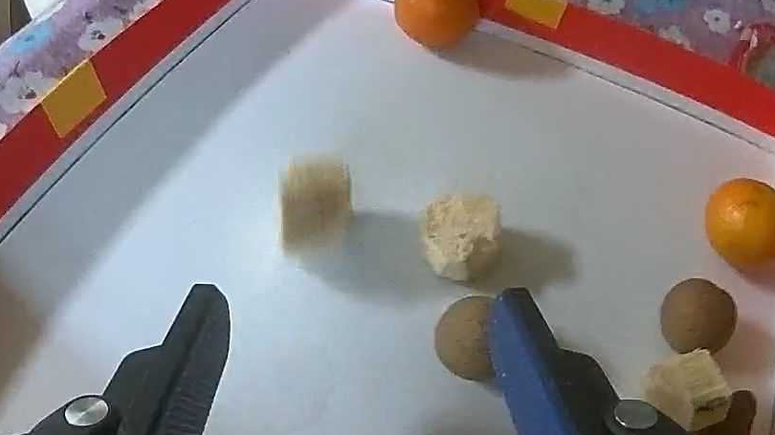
The pale banana chunk at (x=315, y=202) doesn't move. Which way, right or left, does the red-rimmed white tray at (x=59, y=111) need to travel in the image to reach it?
[A] right
[B] left

[A]

Is the pale banana chunk at (x=315, y=202) narrow enough to be grasped by fingers that can open only to 50 mm?
[A] Yes
[B] No

[A]

Image-space vertical direction needed to move the pale banana chunk at (x=315, y=202) onto the red-rimmed white tray at (x=59, y=111): up or down?
[A] up
[B] down

[A]

